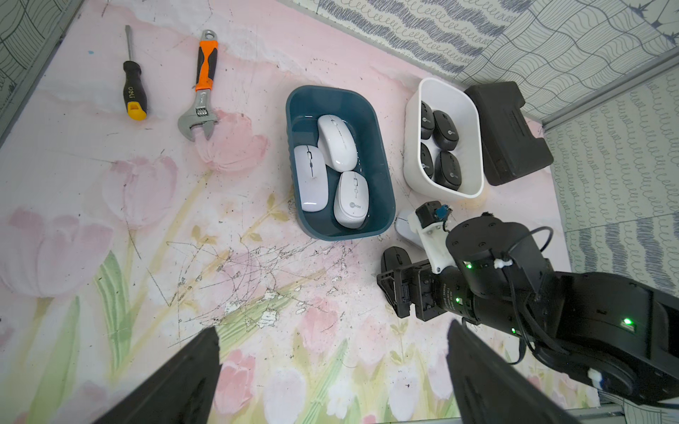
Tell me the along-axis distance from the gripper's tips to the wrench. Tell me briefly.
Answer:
About 32.9 cm.
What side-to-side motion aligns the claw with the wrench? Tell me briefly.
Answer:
Just about 21.1 cm left.
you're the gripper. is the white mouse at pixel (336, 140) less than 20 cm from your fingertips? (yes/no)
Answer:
No.
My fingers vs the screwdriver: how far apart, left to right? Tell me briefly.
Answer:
Just about 28.2 cm left.
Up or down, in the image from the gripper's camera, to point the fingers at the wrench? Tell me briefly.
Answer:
Direction: up.
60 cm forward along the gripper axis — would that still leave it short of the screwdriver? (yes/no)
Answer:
No.
